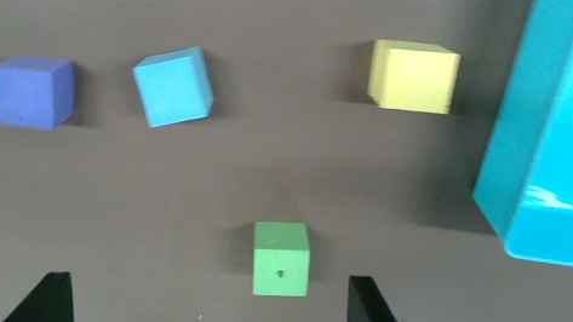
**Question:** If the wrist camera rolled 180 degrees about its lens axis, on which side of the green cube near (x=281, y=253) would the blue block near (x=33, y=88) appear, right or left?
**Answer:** right

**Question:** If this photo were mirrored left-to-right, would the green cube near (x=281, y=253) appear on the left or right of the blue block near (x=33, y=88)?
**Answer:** left

